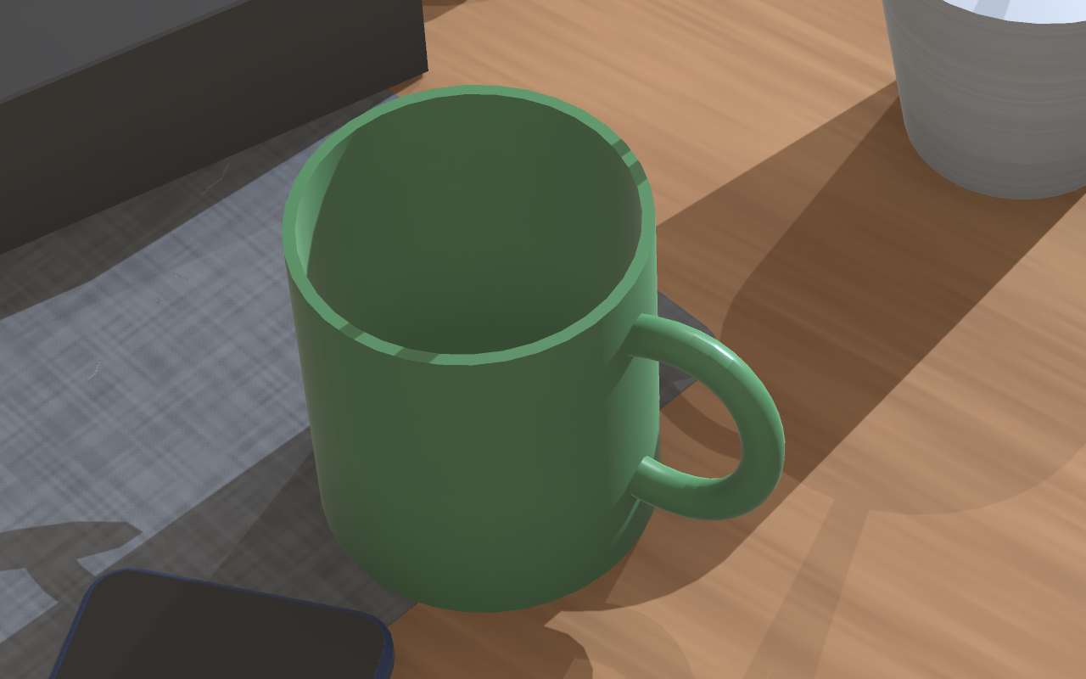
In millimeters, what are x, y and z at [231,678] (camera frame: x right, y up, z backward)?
(-72, -79, -785)

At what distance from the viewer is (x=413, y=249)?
2.690 ft

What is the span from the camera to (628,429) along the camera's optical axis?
779mm

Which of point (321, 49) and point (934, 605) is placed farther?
point (321, 49)

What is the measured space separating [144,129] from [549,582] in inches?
6.75

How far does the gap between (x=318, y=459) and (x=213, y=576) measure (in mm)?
40

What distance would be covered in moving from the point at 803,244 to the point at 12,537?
215 millimetres

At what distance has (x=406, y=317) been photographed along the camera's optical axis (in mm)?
837

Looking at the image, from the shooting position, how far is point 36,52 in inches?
33.61

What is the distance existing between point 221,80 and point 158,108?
0.059 ft

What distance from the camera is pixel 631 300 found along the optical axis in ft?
2.453

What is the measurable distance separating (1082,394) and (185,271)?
0.231 metres

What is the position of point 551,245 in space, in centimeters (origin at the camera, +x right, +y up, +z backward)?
(0.2, 2.3, -81.9)

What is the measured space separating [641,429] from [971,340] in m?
0.108

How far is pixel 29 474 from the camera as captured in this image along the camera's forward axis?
0.836 metres

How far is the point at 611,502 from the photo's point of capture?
791mm

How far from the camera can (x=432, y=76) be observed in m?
0.917

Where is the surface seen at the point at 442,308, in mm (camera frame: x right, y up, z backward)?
(-25, 8, -840)

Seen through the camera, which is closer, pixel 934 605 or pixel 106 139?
pixel 934 605

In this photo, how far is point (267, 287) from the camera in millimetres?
872
